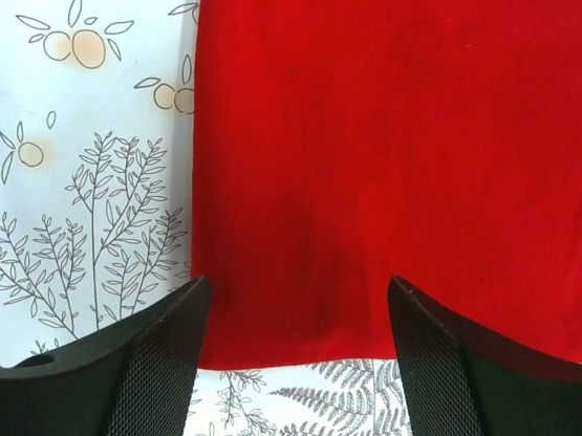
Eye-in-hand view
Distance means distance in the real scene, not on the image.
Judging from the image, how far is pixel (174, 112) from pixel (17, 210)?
2.6 in.

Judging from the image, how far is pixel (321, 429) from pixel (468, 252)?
4.4 in.

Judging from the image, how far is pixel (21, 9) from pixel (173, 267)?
4.1 in.

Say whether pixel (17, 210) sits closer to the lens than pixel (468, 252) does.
Yes.

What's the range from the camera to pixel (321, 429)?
7.8 in.

